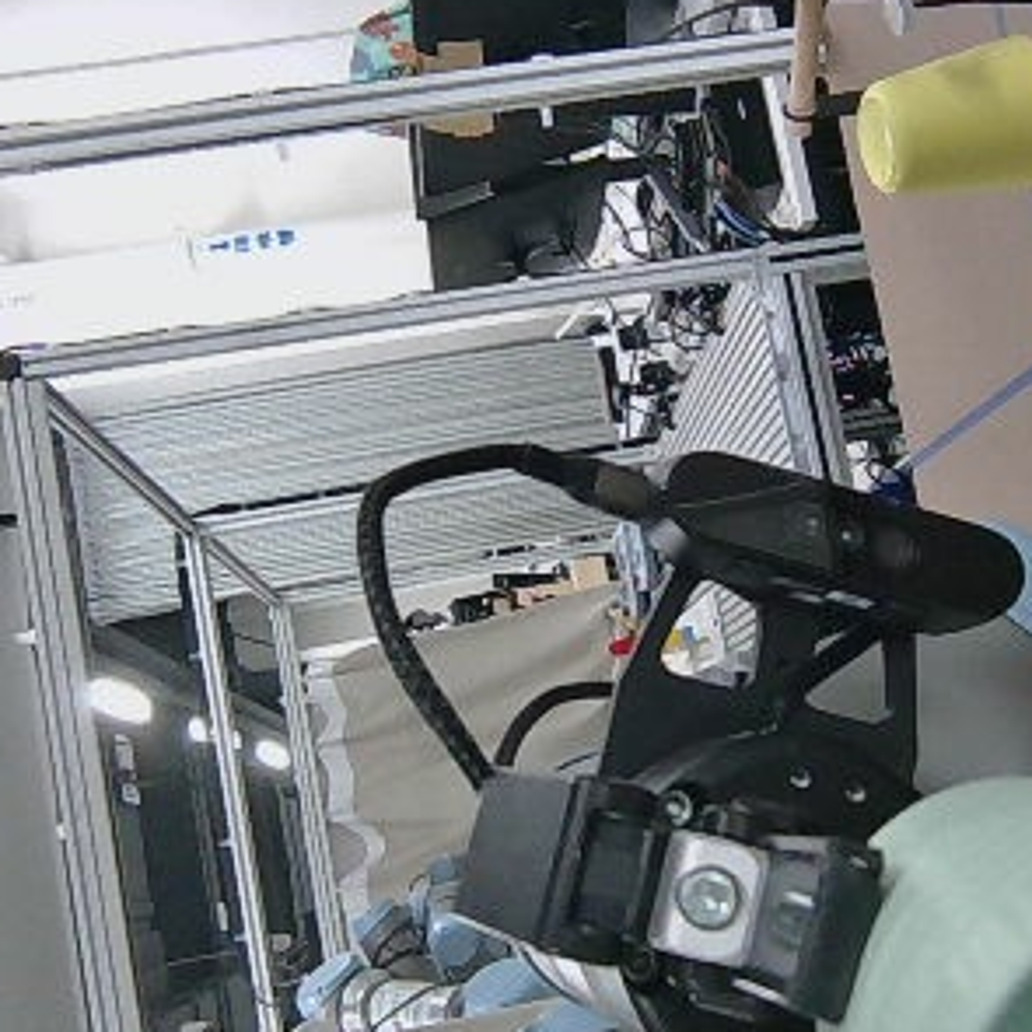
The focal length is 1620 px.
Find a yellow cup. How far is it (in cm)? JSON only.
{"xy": [970, 120], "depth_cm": 79.8}
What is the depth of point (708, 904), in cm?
26.0
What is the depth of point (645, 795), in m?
0.279
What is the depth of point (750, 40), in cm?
141.0
